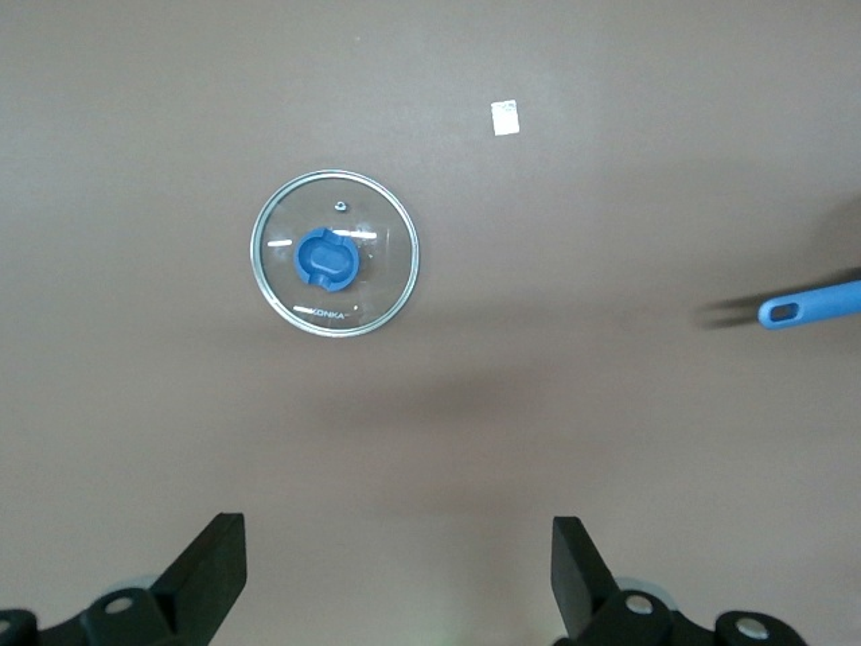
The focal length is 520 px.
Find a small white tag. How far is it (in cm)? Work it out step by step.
Location: (506, 119)
Edges: (503, 102), (507, 135)
Size in the image = sqrt((507 - 503)**2 + (135 - 102)**2) = 33 px
Actual size ~ 3.2 cm
Depth = focal length * actual size / size in the image = 520 * 3.2 / 33 = 50.4 cm
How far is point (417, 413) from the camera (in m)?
0.585
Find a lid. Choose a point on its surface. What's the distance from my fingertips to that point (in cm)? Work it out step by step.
Where the fingertips would meet: at (402, 526), depth ~ 16.4 cm
Lid: at (337, 253), depth ~ 49.7 cm
Ahead = object depth - fingertip depth = 49.7 - 16.4 = 33.3 cm
Right of the fingertips ~ -8.3 cm
Down from the fingertips ~ -13.4 cm
Distance = sqrt(ahead**2 + right**2 + down**2) = sqrt(33.3**2 + (-8.3)**2 + (-13.4)**2) = 36.8 cm
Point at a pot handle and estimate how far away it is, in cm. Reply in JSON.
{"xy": [809, 307], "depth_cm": 46.6}
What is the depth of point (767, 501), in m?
0.615
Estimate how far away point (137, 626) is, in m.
0.096
